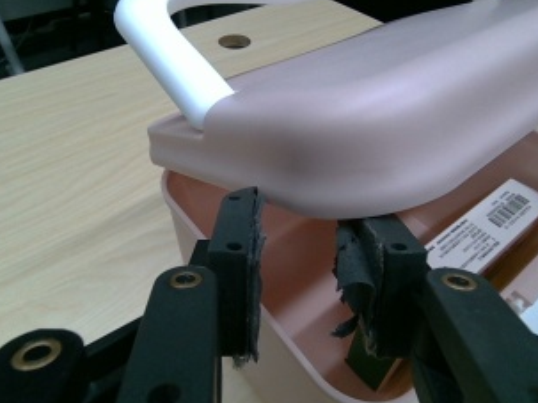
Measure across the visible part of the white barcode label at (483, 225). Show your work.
Actual size ≈ 2.9 cm
Edges: (471, 210), (504, 249)
Apparent size = √((504 - 471)² + (249 - 210)²) = 51 px
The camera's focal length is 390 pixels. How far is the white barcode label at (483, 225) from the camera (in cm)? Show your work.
Depth = focal length × actual size / apparent size = 390 × 2.9 / 51 = 22.2 cm
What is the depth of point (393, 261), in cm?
7.5
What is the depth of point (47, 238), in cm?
32.5
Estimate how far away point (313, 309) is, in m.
0.29
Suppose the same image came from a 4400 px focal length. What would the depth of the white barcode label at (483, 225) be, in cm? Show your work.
Depth = focal length × actual size / apparent size = 4400 × 2.9 / 51 = 250.2 cm
